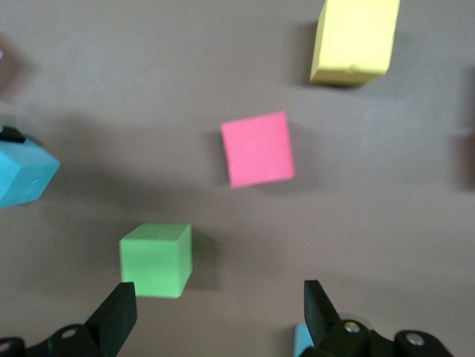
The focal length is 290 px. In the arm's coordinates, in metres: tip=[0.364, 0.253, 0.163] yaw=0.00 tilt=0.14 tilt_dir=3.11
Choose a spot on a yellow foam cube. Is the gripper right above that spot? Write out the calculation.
Yellow foam cube: at (355, 29)
Spot straight below the gripper: (248, 215)
Gap right in the image ~ 0.097 m
Gap up in the image ~ 0.175 m
Image right, in the arm's axes = (cos(yaw), sin(yaw)) = (cos(0.00), sin(0.00)) = (1.000, 0.000)
Image up, in the arm's axes = (-sin(yaw), cos(yaw)) = (0.000, 1.000)
Move = gap right * image right + gap up * image up = 0.097 * (1.000, 0.000) + 0.175 * (0.000, 1.000) = (0.097, 0.175) m
Target = tip + move = (0.364, 0.253) + (0.097, 0.175) = (0.461, 0.428) m
Length of the move = sqrt(0.097**2 + 0.175**2) = 0.200 m
Lined up (within 0.02 m)? 0.200 >= 0.02, so no
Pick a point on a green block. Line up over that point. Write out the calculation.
Green block: at (156, 251)
Spot straight below the gripper: (248, 215)
Gap right in the image ~ -0.084 m
Gap up in the image ~ -0.022 m
Image right, in the arm's axes = (cos(yaw), sin(yaw)) = (cos(0.00), sin(0.00)) = (1.000, 0.000)
Image up, in the arm's axes = (-sin(yaw), cos(yaw)) = (0.000, 1.000)
Move = gap right * image right + gap up * image up = -0.084 * (1.000, 0.000) + (-0.022) * (0.000, 1.000) = (-0.084, -0.022) m
Target = tip + move = (0.364, 0.253) + (-0.084, -0.022) = (0.280, 0.231) m
Length of the move = sqrt((-0.084)**2 + (-0.022)**2) = 0.087 m
Already lined up (within 0.02 m)? 0.087 >= 0.02, so no
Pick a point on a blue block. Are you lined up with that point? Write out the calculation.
Blue block: at (28, 167)
Spot straight below the gripper: (248, 215)
Gap right in the image ~ -0.229 m
Gap up in the image ~ 0.058 m
Image right, in the arm's axes = (cos(yaw), sin(yaw)) = (cos(0.00), sin(0.00)) = (1.000, 0.000)
Image up, in the arm's axes = (-sin(yaw), cos(yaw)) = (0.000, 1.000)
Move = gap right * image right + gap up * image up = -0.229 * (1.000, 0.000) + 0.058 * (0.000, 1.000) = (-0.229, 0.058) m
Target = tip + move = (0.364, 0.253) + (-0.229, 0.058) = (0.135, 0.311) m
Length of the move = sqrt((-0.229)**2 + 0.058**2) = 0.236 m
Lined up (within 0.02 m)? 0.236 >= 0.02, so no
